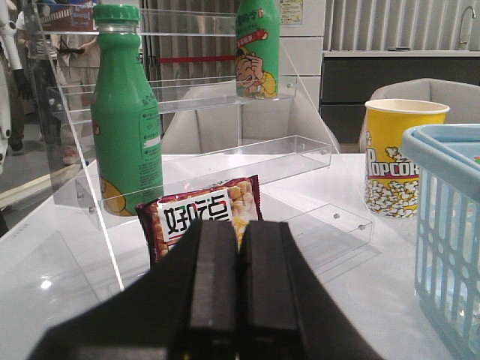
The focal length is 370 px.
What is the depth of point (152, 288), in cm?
7.8
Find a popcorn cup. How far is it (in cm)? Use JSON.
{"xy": [392, 175], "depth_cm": 57.6}
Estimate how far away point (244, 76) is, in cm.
53.7
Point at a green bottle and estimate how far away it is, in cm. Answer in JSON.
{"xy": [125, 118], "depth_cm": 35.0}
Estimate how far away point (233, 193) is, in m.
0.397
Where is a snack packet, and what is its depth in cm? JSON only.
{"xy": [232, 200], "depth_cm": 39.5}
